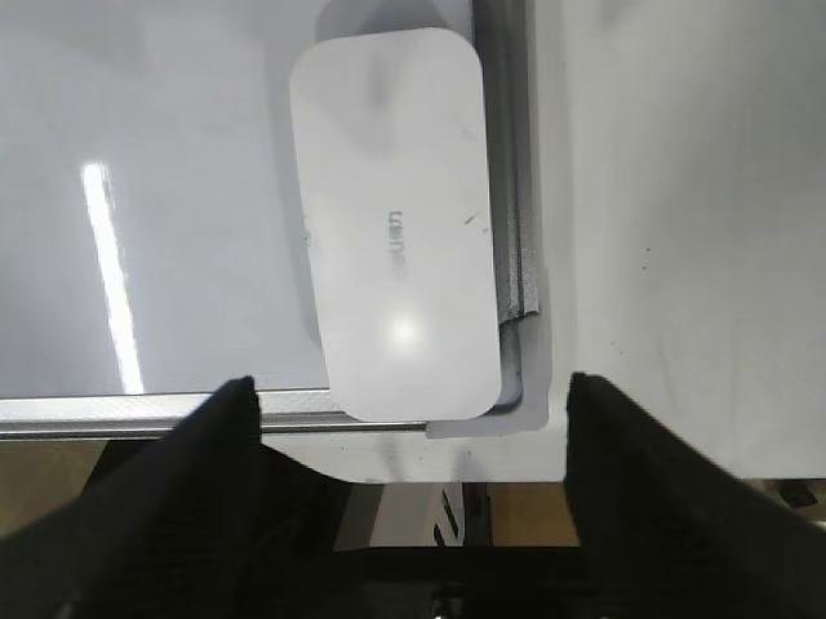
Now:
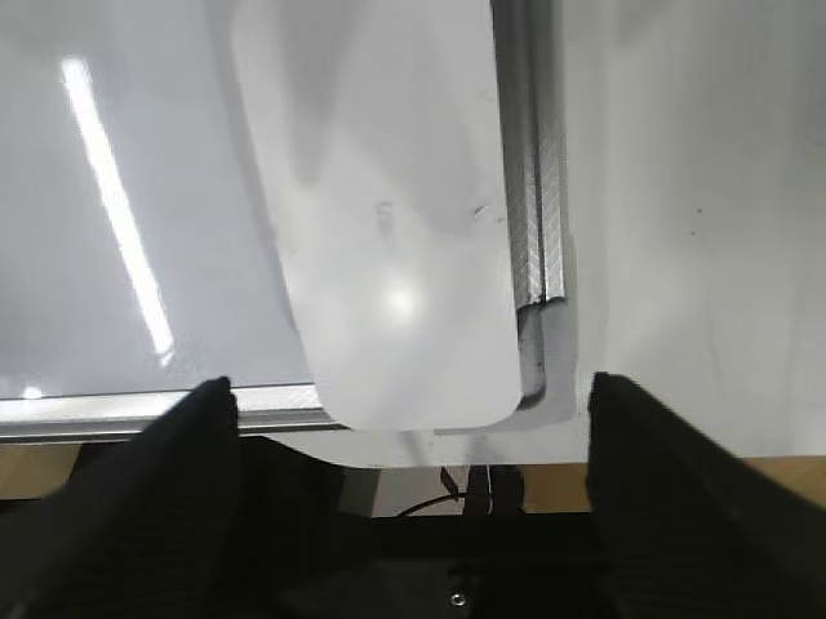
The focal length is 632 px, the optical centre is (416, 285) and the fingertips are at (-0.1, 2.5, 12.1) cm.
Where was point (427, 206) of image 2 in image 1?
[428, 217]
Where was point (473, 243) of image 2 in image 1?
[464, 248]
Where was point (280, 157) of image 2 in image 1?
[315, 170]
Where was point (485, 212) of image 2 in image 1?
[474, 222]
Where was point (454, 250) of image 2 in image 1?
[448, 256]
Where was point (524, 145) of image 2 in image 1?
[507, 189]
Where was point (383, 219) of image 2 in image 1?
[394, 226]
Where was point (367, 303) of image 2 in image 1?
[376, 302]
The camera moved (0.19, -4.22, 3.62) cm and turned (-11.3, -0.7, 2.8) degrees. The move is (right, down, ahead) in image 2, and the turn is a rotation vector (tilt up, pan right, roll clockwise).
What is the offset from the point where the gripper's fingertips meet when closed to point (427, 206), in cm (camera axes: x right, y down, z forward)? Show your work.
In image 1: (428, 217)
Lens distortion: small
Without the rotation = (428, 217) rotated by (11.3, 0.7, -2.8) degrees = (430, 86)
Shift in y = 86 - 206 = -120 px
Pixels from centre = 86 - 285 = -199 px
Depth = (focal length * move down - pixels from centre * move ahead) / shift = (632 * (-4.22) - (-199) * 3.62) / (-120) = (-2667.04 - (-720.38)) / (-120) = -1946.66 / (-120) = 16.2 cm
Right of the camera = (x - centre x) * depth / focal length = (427 - 416) * 16.2 / 632 = 0.3 cm
Down from the camera = (y - centre y) * depth / focal length = (206 - 285) * 16.2 / 632 = -2.0 cm
From the fingertips = (right, down, depth) - fingertips = (0.3, -2.0, 16.2) - (-0.1, 2.5, 12.1) = (0.4, -4.5, 4.1) cm
Between the fingers? no
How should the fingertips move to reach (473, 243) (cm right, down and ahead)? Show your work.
In image 1: (464, 248)
Lens distortion: small
Without the rotation = (464, 248) rotated by (11.3, 0.7, -2.8) degrees = (468, 117)
Shift in y = 117 - 243 = -126 px
Pixels from centre = 117 - 285 = -168 px
Depth = (focal length * move down - pixels from centre * move ahead) / shift = (632 * (-4.22) - (-168) * 3.62) / (-126) = (-2667.04 - (-608.16)) / (-126) = -2058.88 / (-126) = 16.3 cm
Right of the camera = (x - centre x) * depth / focal length = (473 - 416) * 16.3 / 632 = 1.5 cm
Down from the camera = (y - centre y) * depth / focal length = (243 - 285) * 16.3 / 632 = -1.1 cm
From the fingertips = (right, down, depth) - fingertips = (1.5, -1.1, 16.3) - (-0.1, 2.5, 12.1) = (1.6, -3.6, 4.2) cm
Between the fingers? no
